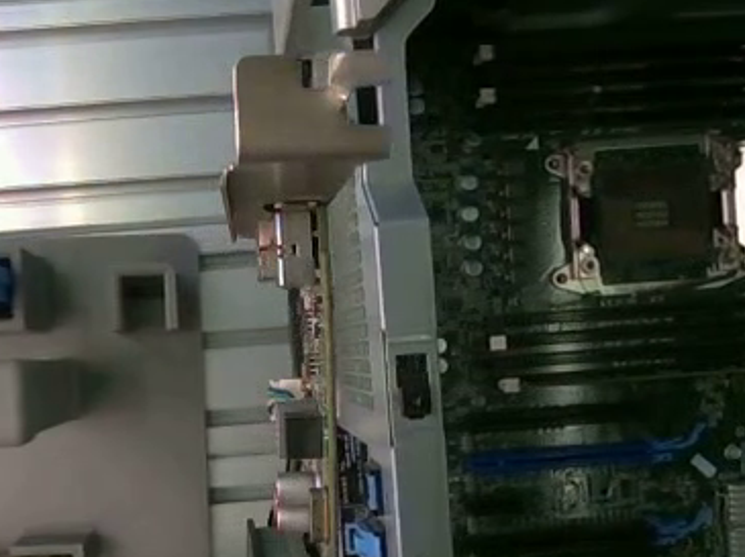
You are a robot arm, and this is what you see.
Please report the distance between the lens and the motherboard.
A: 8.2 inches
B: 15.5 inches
B
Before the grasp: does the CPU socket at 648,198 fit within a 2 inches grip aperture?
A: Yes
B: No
B
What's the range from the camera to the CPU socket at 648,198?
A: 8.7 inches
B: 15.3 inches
B
